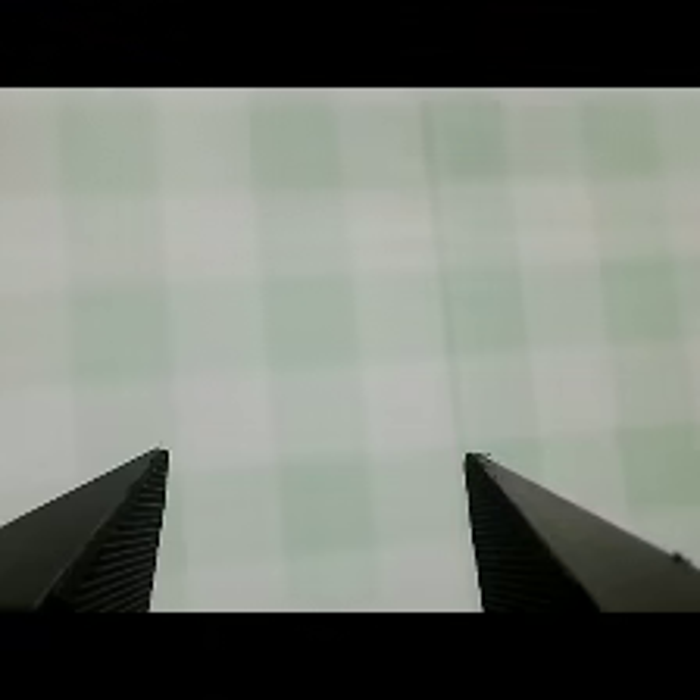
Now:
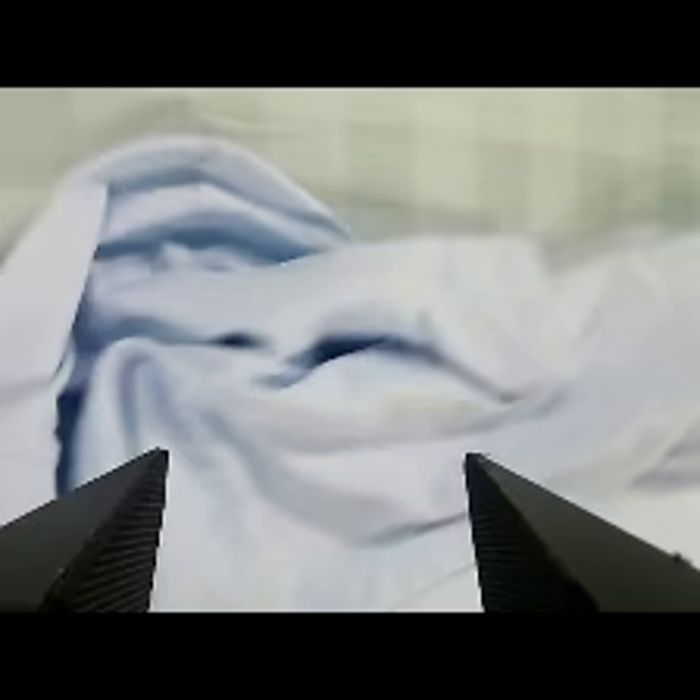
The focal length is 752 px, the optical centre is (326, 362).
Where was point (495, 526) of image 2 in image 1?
on the gripper
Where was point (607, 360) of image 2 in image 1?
out of view
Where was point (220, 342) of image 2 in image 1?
hidden
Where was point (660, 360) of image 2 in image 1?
out of view
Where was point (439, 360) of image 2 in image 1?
out of view
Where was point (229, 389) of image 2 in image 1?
hidden
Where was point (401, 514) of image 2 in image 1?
out of view
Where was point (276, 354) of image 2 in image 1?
hidden
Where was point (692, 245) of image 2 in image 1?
out of view
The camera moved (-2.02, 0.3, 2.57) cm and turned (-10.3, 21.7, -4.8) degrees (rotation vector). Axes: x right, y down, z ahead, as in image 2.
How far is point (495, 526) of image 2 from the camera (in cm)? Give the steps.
Match in image 1: it moves with the camera, so can't triangulate
Depth ≈ 10.7 cm
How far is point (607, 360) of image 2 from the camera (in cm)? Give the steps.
Match in image 1: out of view, so can't triangulate
Depth ≈ 43.9 cm
